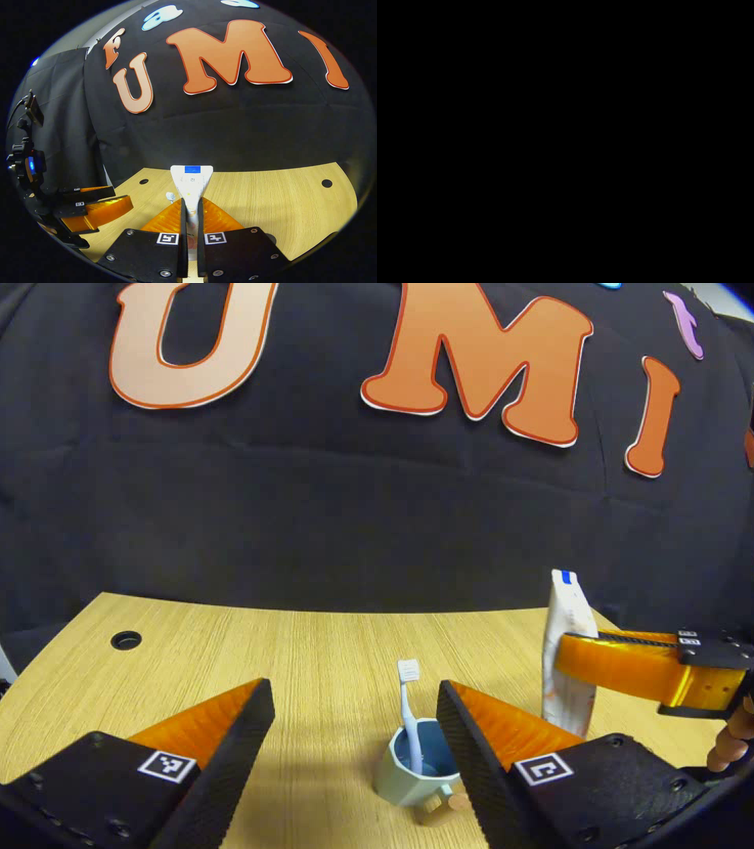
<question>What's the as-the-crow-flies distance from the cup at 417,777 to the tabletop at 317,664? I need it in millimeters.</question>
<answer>271</answer>
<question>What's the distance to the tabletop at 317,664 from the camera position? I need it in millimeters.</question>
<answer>449</answer>
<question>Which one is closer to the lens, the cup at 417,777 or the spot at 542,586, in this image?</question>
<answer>cup at 417,777</answer>
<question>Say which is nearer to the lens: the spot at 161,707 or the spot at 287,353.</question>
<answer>spot at 161,707</answer>
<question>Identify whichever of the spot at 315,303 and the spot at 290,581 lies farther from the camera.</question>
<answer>spot at 290,581</answer>
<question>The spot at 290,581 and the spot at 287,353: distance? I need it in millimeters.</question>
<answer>415</answer>
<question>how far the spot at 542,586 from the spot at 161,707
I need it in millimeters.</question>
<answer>727</answer>
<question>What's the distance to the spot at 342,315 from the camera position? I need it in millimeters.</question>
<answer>343</answer>
